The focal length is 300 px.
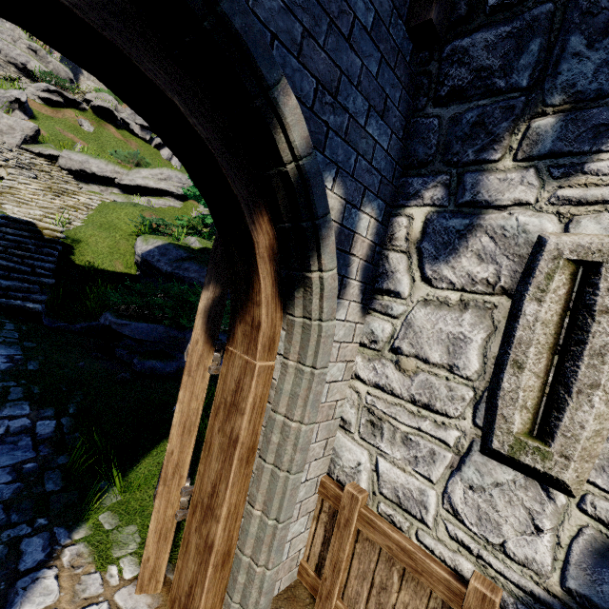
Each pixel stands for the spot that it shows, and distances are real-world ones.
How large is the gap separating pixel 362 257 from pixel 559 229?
1337 millimetres

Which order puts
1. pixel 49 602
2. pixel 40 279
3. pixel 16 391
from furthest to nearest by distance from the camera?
pixel 40 279
pixel 16 391
pixel 49 602

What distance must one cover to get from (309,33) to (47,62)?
38.1 metres

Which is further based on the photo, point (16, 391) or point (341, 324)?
point (16, 391)

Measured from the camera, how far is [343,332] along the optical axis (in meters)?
2.66

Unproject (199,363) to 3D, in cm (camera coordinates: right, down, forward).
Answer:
(-82, 46, 238)

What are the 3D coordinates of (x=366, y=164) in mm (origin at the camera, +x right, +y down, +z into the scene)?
(494, -1113, 2414)

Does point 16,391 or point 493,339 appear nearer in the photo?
point 493,339

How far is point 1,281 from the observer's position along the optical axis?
24.1 feet

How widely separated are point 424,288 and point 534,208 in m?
0.90

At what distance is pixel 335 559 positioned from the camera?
2.63 meters

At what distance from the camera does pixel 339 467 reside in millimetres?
2861

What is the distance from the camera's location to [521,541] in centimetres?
192

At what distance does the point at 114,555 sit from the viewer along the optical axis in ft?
9.05

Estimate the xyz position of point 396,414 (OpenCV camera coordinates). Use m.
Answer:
(0.77, 0.92, 2.56)

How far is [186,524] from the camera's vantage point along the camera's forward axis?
2.43m

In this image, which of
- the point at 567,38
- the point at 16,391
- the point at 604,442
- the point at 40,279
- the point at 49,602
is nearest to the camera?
the point at 604,442

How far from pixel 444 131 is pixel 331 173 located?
46.2 inches

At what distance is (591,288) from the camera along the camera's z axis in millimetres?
1823

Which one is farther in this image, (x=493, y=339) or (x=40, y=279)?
(x=40, y=279)

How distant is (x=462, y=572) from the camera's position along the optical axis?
2.11m

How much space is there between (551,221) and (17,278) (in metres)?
10.6

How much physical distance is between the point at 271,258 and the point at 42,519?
136 inches
